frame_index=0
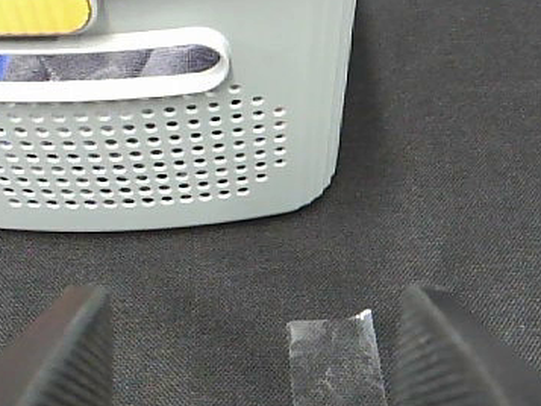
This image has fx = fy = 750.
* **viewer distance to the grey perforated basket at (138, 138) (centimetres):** 35.5
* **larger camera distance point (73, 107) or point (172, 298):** point (172, 298)
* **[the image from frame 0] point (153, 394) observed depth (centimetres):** 37.3
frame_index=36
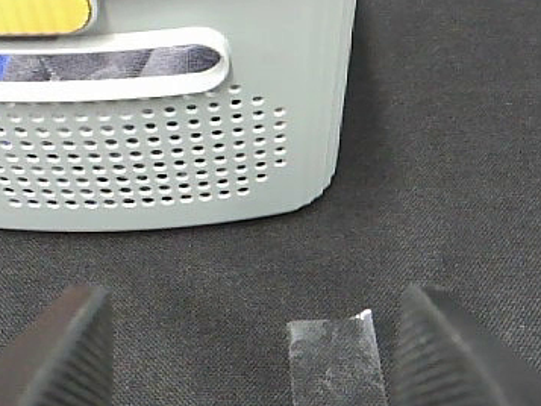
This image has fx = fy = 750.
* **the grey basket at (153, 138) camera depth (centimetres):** 35.6
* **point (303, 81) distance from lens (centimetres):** 34.2
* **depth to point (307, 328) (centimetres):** 39.2
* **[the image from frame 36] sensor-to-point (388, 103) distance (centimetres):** 48.1
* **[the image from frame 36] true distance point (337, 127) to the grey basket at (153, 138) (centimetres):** 10.0
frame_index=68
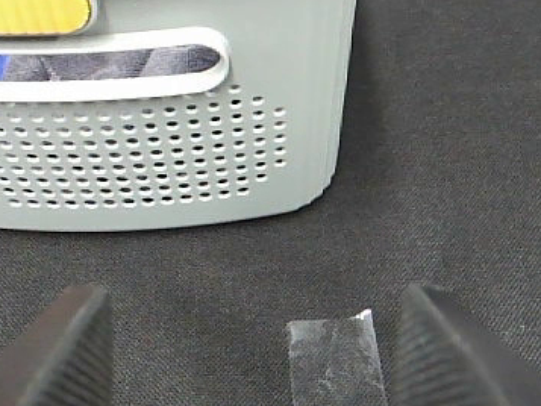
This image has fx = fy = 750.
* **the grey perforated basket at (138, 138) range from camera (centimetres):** 35.5
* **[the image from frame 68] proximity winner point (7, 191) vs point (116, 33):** point (116, 33)
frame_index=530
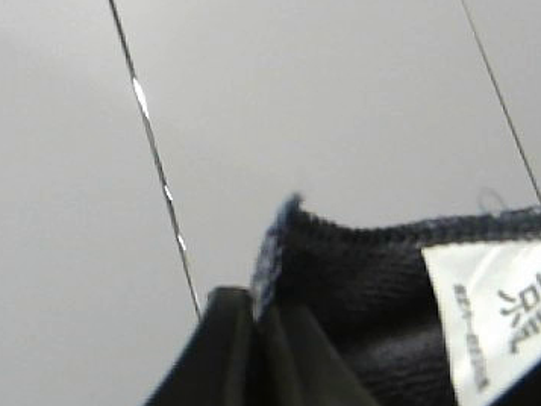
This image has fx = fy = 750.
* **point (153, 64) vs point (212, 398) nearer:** point (212, 398)
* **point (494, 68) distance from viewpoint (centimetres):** 86.0
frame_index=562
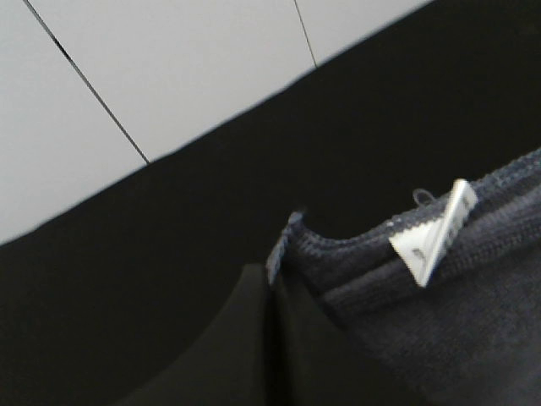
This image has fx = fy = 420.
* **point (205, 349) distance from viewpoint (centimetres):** 7.5
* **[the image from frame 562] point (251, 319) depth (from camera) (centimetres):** 8.6
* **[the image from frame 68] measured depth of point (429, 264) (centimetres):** 41.2
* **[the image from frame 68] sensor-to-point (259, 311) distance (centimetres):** 39.8
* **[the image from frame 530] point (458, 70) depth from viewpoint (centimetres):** 85.7
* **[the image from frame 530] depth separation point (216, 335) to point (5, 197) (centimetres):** 71.9
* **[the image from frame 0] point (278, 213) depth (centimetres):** 42.4
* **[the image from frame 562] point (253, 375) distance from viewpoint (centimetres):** 6.7
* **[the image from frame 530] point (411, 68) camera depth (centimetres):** 85.6
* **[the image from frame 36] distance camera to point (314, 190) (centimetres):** 41.8
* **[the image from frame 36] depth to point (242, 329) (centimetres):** 39.2
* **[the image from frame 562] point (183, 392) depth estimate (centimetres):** 6.1
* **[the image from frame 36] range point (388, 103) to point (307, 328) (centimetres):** 16.7
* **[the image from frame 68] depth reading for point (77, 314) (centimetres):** 10.4
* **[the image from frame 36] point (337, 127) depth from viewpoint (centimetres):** 39.5
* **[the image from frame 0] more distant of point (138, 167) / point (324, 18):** point (138, 167)
